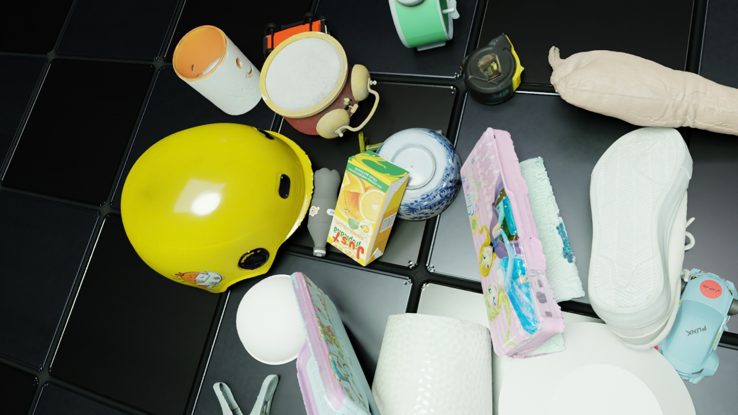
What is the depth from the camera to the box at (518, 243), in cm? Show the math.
Opposite edges: (489, 128), (532, 355)
Physical size parallel to the image plane ≈ 23.6 cm
Size in the image = √((532 − 489)² + (355 − 128)²) = 231 px
Focal length ≈ 530 px
Distance = focal length × physical size ÷ size in the image = 530 × 23.6 ÷ 231 = 54.1 cm
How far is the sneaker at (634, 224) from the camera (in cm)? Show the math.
Opposite edges: (645, 127), (638, 349)
Physical size parallel to the image plane ≈ 21.9 cm
Size in the image = √((645 − 638)² + (349 − 127)²) = 222 px
Distance = focal length × physical size ÷ size in the image = 530 × 21.9 ÷ 222 = 52.3 cm
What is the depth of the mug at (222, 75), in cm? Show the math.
Opposite edges: (183, 36), (254, 107)
Physical size parallel to the image plane ≈ 13.9 cm
Size in the image = √((254 − 183)² + (107 − 36)²) = 100 px
Distance = focal length × physical size ÷ size in the image = 530 × 13.9 ÷ 100 = 73.7 cm
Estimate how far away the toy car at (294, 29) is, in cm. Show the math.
Opposite edges: (262, 45), (326, 20)
Physical size parallel to the image plane ≈ 9.7 cm
Size in the image = √((326 − 262)² + (45 − 20)²) = 69 px
Distance = focal length × physical size ÷ size in the image = 530 × 9.7 ÷ 69 = 74.5 cm
